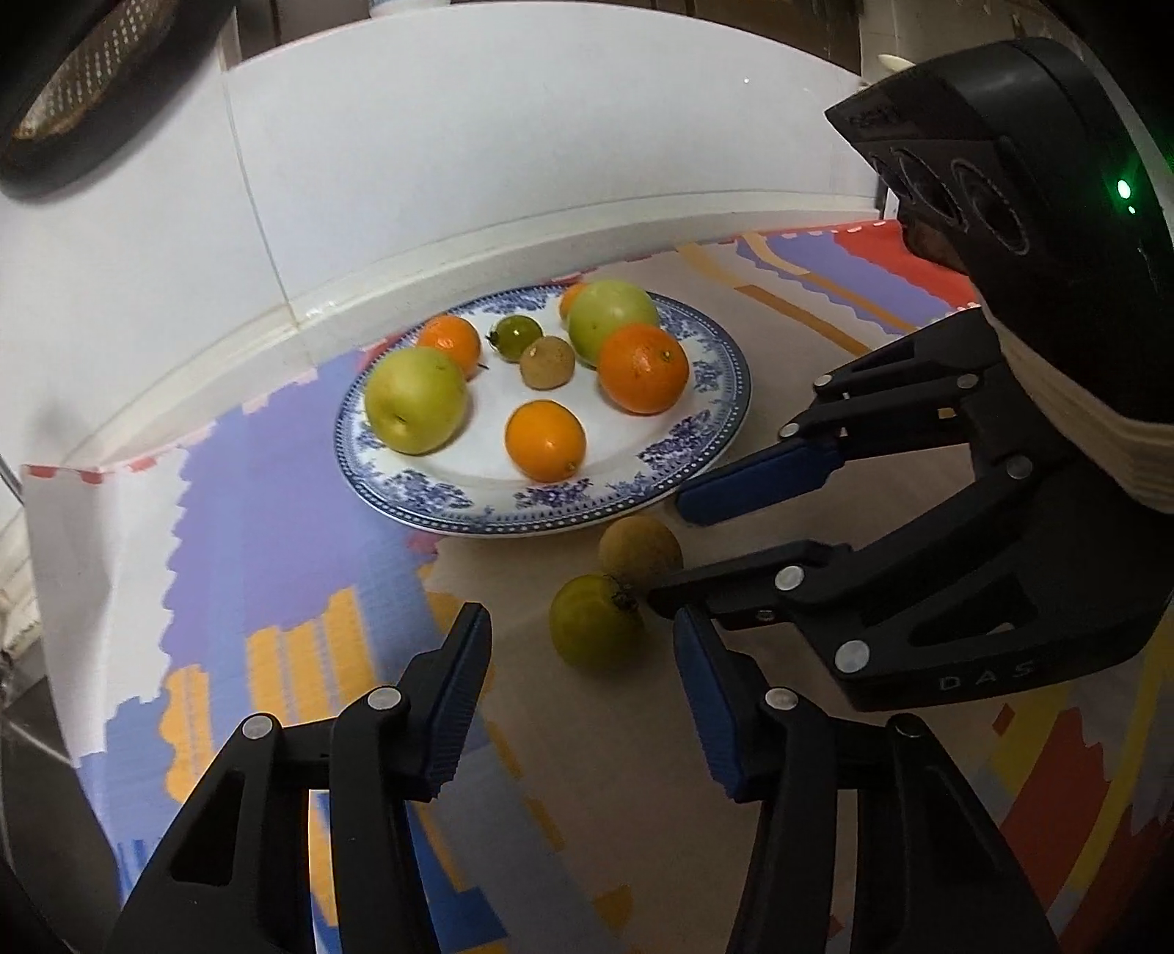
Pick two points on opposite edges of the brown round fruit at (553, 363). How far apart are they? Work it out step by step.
True size: about 2.8 cm
Edge pixels: (519, 363), (575, 363)
Apparent size = 575 - 519 = 56 px
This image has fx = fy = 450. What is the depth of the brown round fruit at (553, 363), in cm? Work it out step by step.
Distance from the camera = focal length * true size / apparent size = 450 * 2.8 / 56 = 22.5 cm
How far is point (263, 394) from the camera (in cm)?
25.2
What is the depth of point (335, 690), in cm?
13.0
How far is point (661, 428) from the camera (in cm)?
19.6
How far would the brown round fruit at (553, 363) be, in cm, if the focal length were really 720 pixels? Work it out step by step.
Distance from the camera = focal length * true size / apparent size = 720 * 2.8 / 56 = 36.0 cm
